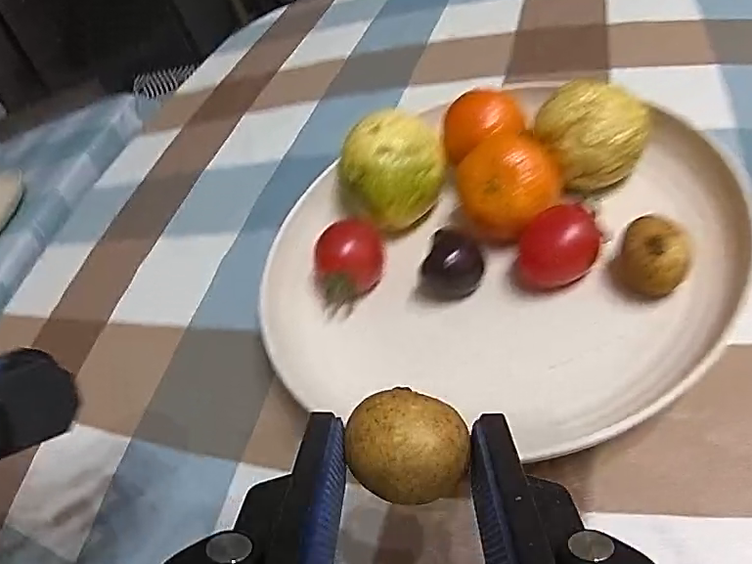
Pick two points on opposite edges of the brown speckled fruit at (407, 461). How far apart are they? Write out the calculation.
True span ≈ 2.6 cm
Edges: (407, 388), (407, 505)
Span in pixels = 505 − 388 = 117 px
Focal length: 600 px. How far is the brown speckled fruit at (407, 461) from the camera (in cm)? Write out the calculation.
Depth = focal length × true span / span in pixels = 600 × 2.6 / 117 = 13.3 cm
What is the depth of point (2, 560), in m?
0.230
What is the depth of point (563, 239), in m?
0.221
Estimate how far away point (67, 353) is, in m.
0.317
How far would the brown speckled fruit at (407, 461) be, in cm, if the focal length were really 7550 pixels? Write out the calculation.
Depth = focal length × true span / span in pixels = 7550 × 2.6 / 117 = 167.8 cm
